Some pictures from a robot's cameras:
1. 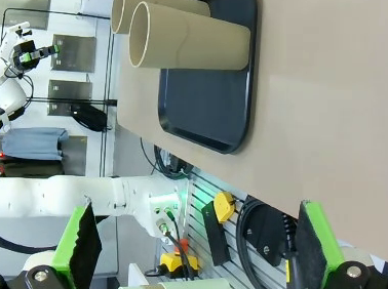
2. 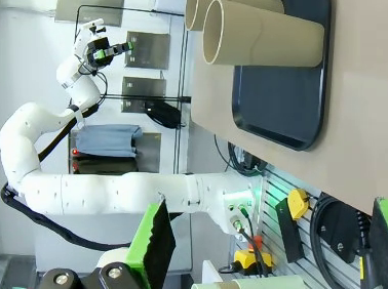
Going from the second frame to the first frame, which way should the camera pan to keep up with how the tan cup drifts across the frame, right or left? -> left
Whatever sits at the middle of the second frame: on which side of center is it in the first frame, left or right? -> left
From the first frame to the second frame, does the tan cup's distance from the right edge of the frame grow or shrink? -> shrink
